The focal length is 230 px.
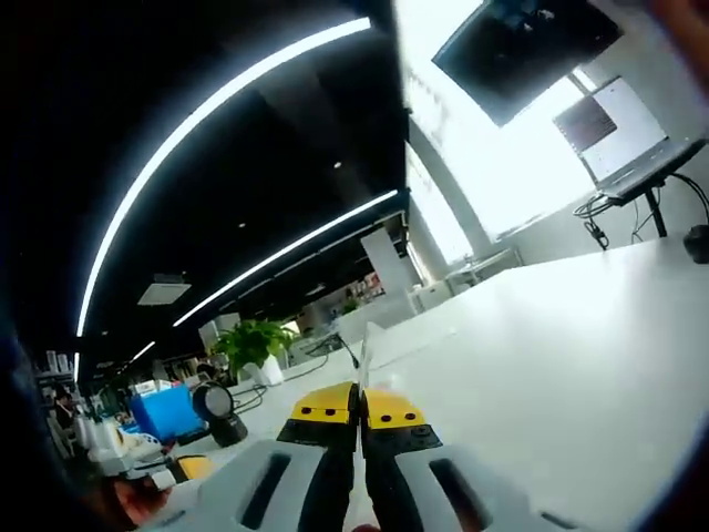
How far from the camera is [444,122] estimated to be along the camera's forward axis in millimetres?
1660

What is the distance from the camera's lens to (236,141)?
176.9 cm

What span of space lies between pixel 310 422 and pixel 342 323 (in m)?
1.262

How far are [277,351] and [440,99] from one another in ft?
6.849

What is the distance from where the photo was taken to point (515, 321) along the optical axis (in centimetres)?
36.0

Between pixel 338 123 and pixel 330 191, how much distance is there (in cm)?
122.2

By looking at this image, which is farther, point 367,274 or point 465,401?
point 367,274

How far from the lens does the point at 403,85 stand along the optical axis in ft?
6.115

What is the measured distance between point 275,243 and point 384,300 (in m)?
3.225

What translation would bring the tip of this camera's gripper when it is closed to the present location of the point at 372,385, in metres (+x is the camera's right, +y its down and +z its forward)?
(-0.003, 0.165, 0.299)

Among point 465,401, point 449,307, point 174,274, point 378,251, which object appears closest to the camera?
point 465,401

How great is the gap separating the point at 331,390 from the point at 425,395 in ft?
0.797

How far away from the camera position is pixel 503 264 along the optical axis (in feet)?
5.386

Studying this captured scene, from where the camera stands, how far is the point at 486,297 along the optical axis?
26.89 inches

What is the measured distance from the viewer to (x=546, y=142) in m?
0.785

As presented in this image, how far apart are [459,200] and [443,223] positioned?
3.517ft

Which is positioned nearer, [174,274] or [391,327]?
[391,327]

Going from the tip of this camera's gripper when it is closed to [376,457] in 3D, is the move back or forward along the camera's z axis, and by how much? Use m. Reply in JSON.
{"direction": "back", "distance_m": 0.071}

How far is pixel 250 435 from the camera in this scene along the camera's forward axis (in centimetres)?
35.1

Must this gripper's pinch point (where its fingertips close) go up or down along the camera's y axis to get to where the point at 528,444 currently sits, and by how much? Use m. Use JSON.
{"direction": "down", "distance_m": 0.072}

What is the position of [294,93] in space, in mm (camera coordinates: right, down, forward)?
(-682, -1642, 1599)

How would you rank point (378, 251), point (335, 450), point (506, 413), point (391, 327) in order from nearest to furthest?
1. point (335, 450)
2. point (506, 413)
3. point (391, 327)
4. point (378, 251)

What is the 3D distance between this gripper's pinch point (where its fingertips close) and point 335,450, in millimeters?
73

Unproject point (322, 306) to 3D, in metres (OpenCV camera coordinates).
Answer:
(-1.066, 0.775, 5.379)

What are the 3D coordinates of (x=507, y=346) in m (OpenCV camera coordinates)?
(0.206, 0.108, 0.292)

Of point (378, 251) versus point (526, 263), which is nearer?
point (526, 263)

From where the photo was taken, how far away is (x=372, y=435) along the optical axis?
6.8 cm
